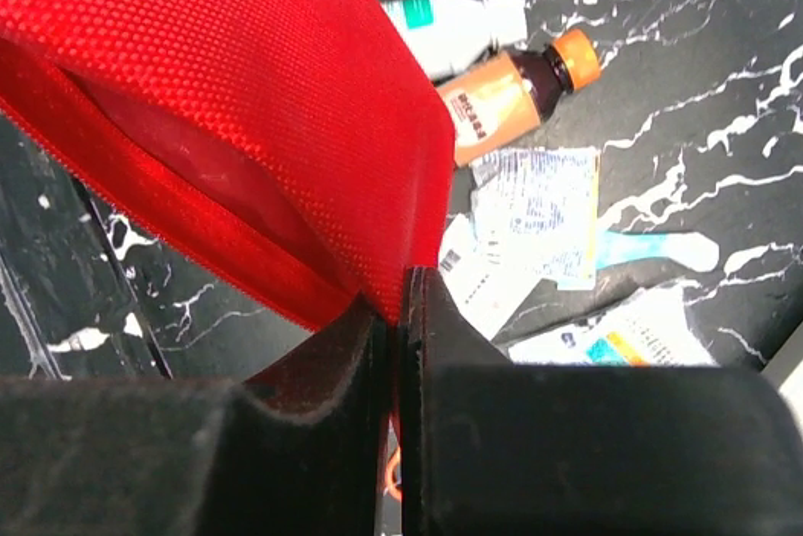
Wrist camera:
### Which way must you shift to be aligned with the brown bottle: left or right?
right

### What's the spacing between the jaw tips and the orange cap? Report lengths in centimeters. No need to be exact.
20 centimetres

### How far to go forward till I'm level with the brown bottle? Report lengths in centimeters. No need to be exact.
15 centimetres

